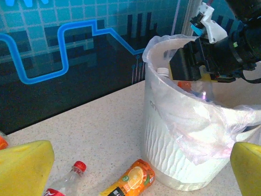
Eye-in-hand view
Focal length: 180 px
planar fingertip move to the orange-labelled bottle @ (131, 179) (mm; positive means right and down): -21, 295
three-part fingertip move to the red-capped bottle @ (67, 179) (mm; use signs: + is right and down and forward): -162, 294, 185
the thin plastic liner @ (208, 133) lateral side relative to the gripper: right
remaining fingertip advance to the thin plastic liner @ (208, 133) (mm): 140
